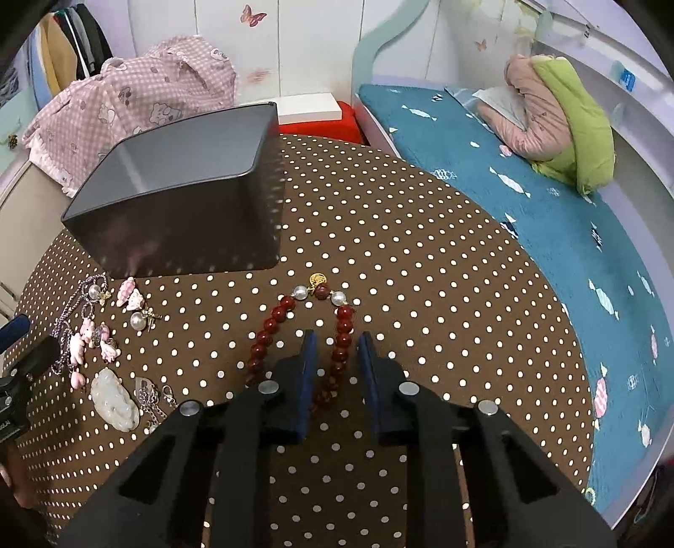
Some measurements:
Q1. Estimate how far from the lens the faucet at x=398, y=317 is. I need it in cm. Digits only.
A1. No faucet in this image.

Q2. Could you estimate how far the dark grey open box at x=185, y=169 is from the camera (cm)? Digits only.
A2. 10.3

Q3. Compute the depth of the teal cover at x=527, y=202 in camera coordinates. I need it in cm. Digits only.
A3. 64.6

